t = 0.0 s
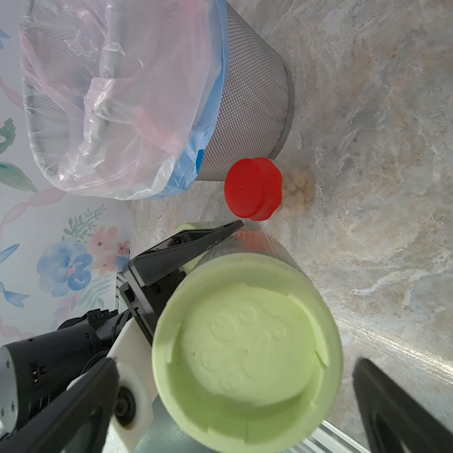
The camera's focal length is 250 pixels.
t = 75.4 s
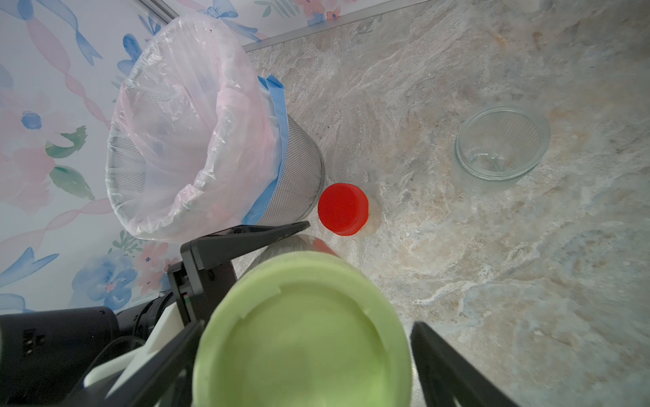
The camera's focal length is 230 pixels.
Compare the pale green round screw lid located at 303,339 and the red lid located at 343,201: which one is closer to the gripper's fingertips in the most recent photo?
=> the pale green round screw lid
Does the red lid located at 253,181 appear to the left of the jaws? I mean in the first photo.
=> no
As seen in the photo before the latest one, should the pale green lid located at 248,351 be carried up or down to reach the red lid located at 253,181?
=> up
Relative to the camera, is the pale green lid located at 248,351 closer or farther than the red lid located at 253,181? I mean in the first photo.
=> closer
